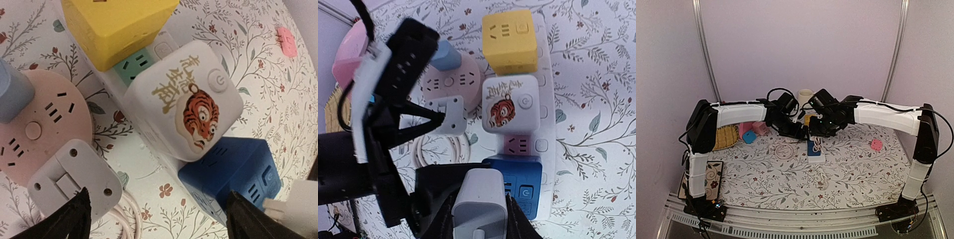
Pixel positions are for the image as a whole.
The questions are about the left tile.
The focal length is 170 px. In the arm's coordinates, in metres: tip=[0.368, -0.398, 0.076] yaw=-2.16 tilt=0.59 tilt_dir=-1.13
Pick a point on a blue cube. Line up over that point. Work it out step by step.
Blue cube: pixel (228, 174)
Going straight down, the gripper lands at: (134, 172)
Offset right in the picture ≈ 0.046 m
Offset up in the picture ≈ 0.014 m
Picture right, in the arm's axes = (cos(yaw), sin(yaw)) = (cos(-2.16), sin(-2.16)) = (-0.556, -0.831)
Picture up, in the arm's axes = (-sin(yaw), cos(yaw)) = (0.831, -0.556)
Move = offset right * picture right + offset up * picture up = 0.046 * (-0.556, -0.831) + 0.014 * (0.831, -0.556) = (-0.014, -0.046) m
New position = tip + move = (0.368, -0.398) + (-0.014, -0.046) = (0.354, -0.444) m
Length of the move = sqrt((-0.014)^2 + (-0.046)^2) = 0.048 m
Lined up to begin with (within 0.02 m)? 0.048 >= 0.02, so no
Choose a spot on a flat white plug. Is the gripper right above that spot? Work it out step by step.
Flat white plug: pixel (74, 177)
Going straight down, the gripper lands at: (134, 172)
Offset right in the picture ≈ -0.052 m
Offset up in the picture ≈ 0.012 m (measured in the arm's xy plane; from this camera angle, the point appears below the landing spot)
Picture right, in the arm's axes = (cos(yaw), sin(yaw)) = (cos(-2.16), sin(-2.16)) = (-0.556, -0.831)
Picture up, in the arm's axes = (-sin(yaw), cos(yaw)) = (0.831, -0.556)
Move = offset right * picture right + offset up * picture up = -0.052 * (-0.556, -0.831) + 0.012 * (0.831, -0.556) = (0.039, 0.037) m
New position = tip + move = (0.368, -0.398) + (0.039, 0.037) = (0.407, -0.361) m
Length of the move = sqrt(0.039^2 + 0.037^2) = 0.054 m
Lined up (within 0.02 m)? 0.054 >= 0.02, so no
